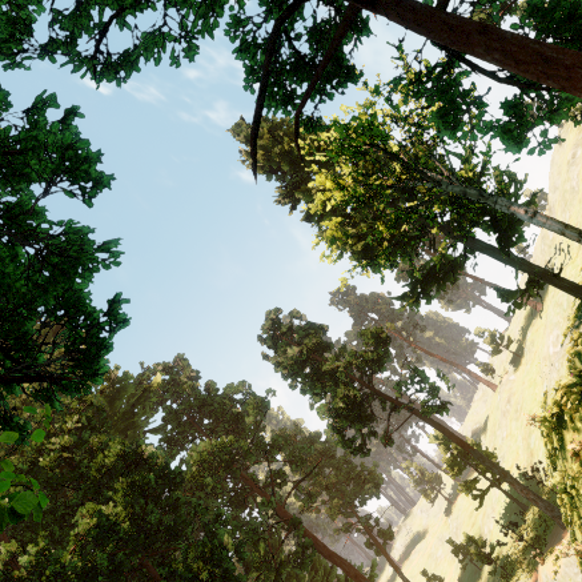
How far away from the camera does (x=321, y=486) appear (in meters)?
45.5

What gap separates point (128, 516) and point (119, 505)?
1.15 metres

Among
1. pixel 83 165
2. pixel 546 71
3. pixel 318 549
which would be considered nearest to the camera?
pixel 546 71

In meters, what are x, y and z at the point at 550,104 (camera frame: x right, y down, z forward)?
(5.24, -3.76, 7.82)

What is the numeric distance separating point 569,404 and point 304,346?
75.3ft

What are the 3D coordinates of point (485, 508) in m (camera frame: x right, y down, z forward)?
(19.86, 21.77, 42.76)

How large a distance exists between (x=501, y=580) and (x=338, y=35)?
37.1 m

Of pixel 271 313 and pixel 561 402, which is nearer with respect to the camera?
pixel 561 402

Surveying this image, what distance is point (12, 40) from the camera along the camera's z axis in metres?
9.94

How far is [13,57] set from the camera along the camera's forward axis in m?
9.95

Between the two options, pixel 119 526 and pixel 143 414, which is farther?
pixel 143 414

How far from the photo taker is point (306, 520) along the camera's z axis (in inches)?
3232

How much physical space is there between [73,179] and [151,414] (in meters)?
40.6

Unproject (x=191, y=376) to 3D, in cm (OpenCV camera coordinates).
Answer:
(-937, 806, 4341)

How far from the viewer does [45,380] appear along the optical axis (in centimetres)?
1013

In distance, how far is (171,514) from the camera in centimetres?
2709

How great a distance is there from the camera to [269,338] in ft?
114

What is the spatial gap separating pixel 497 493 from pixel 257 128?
45.2 metres

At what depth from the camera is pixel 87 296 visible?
40.9 feet

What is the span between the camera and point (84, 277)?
9.42 meters

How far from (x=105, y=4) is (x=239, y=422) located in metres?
33.4

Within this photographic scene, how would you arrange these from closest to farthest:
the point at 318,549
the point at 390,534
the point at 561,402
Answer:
1. the point at 561,402
2. the point at 318,549
3. the point at 390,534

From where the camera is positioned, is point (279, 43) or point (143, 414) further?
point (143, 414)
